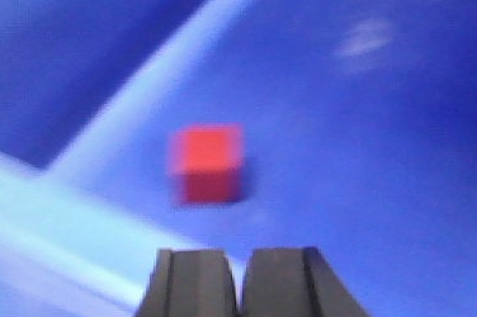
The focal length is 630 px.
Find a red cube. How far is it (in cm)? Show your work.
Pixel: (206, 154)
Edges: (206, 124), (206, 202)
Span in the image = 202 - 124 = 78 px
True span ≈ 4.9 cm
Distance = focal length × true span / span in the image = 630 × 4.9 / 78 = 39.6 cm
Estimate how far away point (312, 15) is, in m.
0.55
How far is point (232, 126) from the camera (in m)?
0.46
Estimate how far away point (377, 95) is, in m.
0.48
